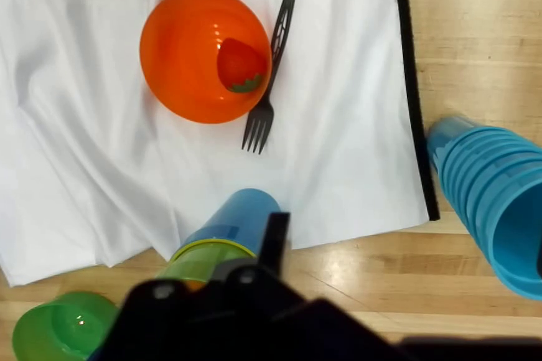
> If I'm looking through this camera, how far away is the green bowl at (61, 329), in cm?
55.4 cm
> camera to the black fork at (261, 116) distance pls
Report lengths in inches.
18.3 in
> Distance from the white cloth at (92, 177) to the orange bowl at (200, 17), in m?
0.203 m
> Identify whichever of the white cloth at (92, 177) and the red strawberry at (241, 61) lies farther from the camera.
the white cloth
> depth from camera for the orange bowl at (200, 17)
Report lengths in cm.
42.4 cm
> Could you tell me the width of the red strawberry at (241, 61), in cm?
4.4 cm
